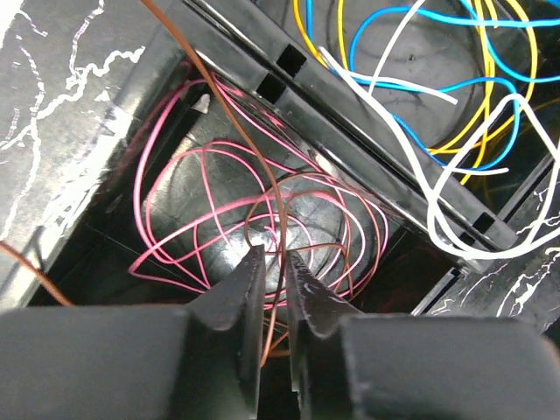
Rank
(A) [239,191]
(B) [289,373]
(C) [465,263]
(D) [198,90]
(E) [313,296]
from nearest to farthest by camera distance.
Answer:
(E) [313,296] < (C) [465,263] < (D) [198,90] < (A) [239,191] < (B) [289,373]

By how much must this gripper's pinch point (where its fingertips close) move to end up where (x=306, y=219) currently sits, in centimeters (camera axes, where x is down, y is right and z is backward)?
(-1.6, 1.6, -4.7)

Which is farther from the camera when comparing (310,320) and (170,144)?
(170,144)

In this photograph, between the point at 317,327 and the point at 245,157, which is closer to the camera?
the point at 317,327

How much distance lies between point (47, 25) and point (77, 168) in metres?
0.102

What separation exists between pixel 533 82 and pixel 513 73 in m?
0.012

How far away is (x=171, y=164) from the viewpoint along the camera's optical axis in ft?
0.582

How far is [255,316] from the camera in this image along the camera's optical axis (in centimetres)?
8.2

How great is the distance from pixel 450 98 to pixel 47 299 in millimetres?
201

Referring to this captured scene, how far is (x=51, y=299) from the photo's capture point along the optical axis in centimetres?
12.2

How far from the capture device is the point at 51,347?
0.103 ft

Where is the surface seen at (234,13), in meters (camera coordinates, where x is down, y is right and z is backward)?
(-0.055, -0.013, -0.092)

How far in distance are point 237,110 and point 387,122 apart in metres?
0.089

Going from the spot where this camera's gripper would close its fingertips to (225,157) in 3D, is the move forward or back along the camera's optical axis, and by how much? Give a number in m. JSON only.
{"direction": "forward", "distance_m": 0.031}

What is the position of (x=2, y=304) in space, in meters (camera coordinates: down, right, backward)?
(0.029, -0.090, -0.108)

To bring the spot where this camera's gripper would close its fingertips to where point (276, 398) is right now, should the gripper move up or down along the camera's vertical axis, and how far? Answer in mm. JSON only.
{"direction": "down", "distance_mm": 104}

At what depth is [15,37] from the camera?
154 mm

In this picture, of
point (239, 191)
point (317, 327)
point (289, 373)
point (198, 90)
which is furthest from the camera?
point (289, 373)

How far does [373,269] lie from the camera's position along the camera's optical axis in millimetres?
209

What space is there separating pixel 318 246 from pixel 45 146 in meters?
0.152

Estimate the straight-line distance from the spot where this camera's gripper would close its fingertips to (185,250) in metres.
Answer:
0.067

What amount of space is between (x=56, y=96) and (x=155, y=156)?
5.3 centimetres

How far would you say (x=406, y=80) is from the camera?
0.594 ft

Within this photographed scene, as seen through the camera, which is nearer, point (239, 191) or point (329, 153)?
point (329, 153)

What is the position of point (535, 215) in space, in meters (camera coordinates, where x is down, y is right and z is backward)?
(0.002, 0.166, -0.221)

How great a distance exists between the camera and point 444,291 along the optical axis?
0.575 feet

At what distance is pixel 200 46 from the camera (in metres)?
0.094
